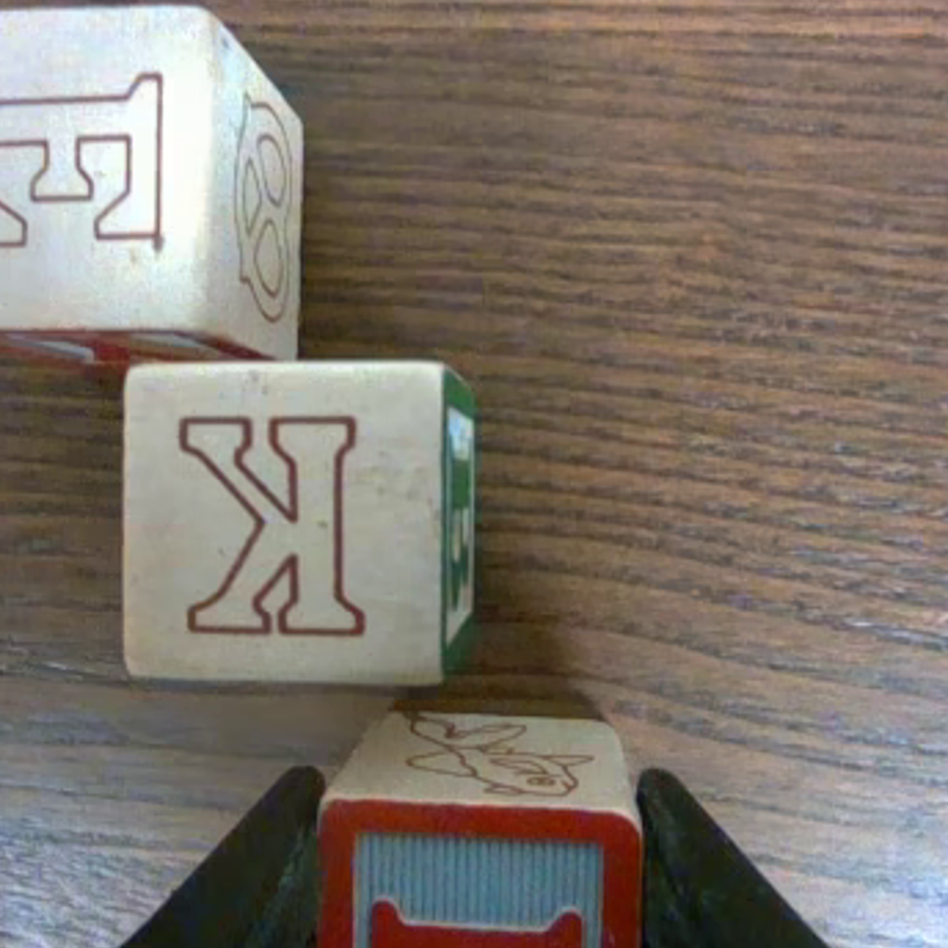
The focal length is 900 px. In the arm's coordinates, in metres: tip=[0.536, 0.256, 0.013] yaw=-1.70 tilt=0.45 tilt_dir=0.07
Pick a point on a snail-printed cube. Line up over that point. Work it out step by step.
Snail-printed cube: pixel (478, 822)
Where the gripper would land: (472, 816)
Offset right in the picture ≈ 0.002 m
Offset up in the picture ≈ 0.005 m
Picture right, in the arm's axes = (cos(yaw), sin(yaw)) = (cos(-1.70), sin(-1.70)) = (-0.129, -0.992)
Picture up, in the arm's axes = (-sin(yaw), cos(yaw)) = (0.992, -0.129)
Move = offset right · picture right + offset up · picture up = 0.002 · (-0.129, -0.992) + 0.005 · (0.992, -0.129) = (0.005, -0.003) m
Goal = tip + move = (0.536, 0.256) + (0.005, -0.003) = (0.541, 0.253) m
Length of the move = √(0.005² + (-0.003)²) = 0.006 m
Lined up before moving (within 0.02 m)? 0.006 < 0.02, so yes
